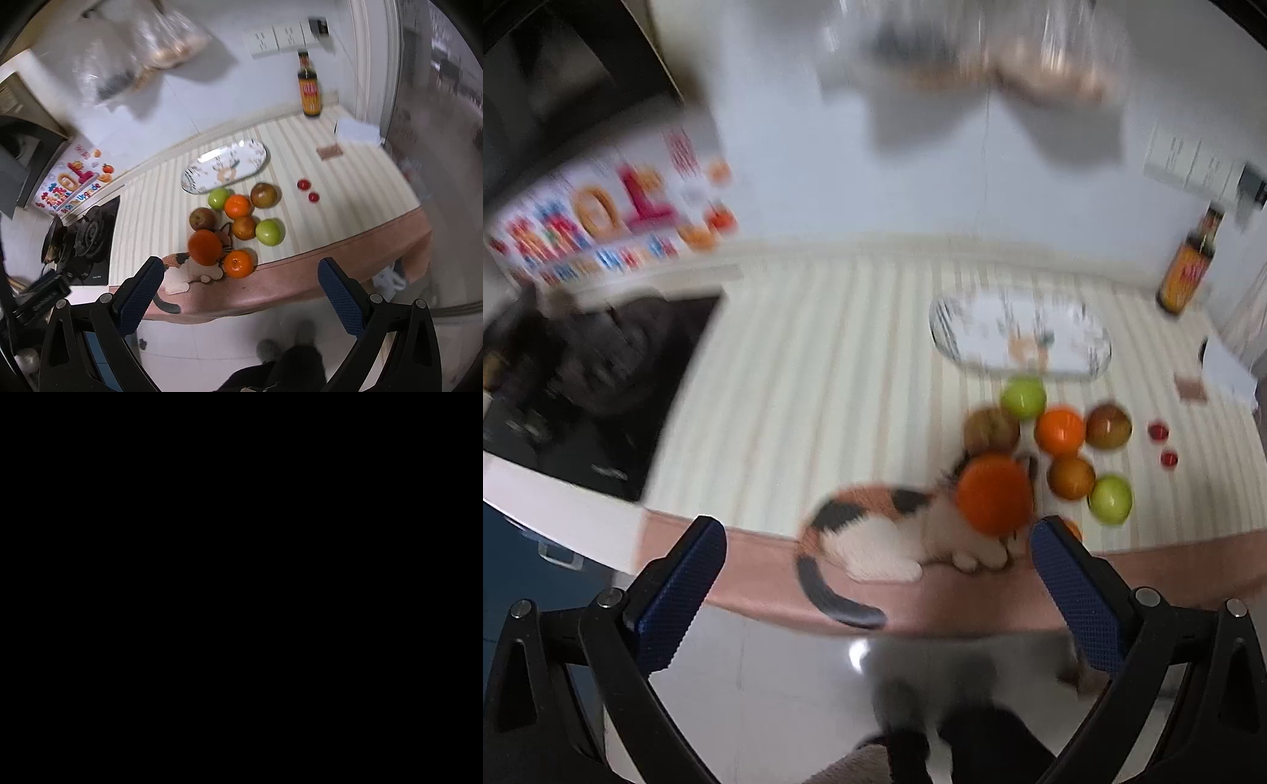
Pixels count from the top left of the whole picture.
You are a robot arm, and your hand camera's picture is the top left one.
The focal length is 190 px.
(1) narrower than 0.02 m, the brownish-orange fruit at (243,228)?
Solution: No
(2) Before I do anything, I need to know how wide the russet-red apple at (264,195) is. Measure in m.
Solution: My estimate is 0.065 m.
(3) Order the printed deer motif at (225,169) and the cream-striped worktop at (347,217) by distance to the camera: which is closest?
Solution: The nearer one is the cream-striped worktop.
